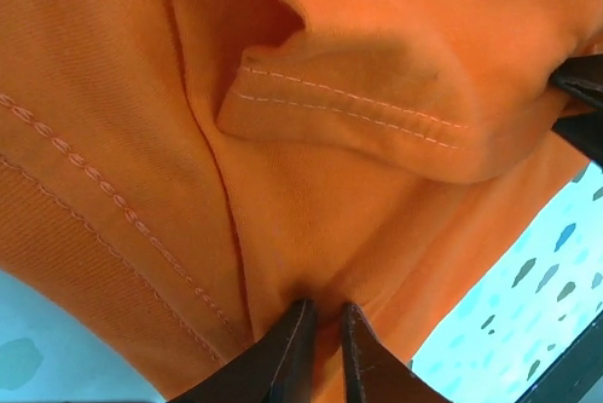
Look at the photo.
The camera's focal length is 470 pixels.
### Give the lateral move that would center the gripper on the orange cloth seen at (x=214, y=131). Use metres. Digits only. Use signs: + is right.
-0.022

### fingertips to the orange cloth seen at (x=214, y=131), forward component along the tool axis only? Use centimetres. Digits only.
0.6

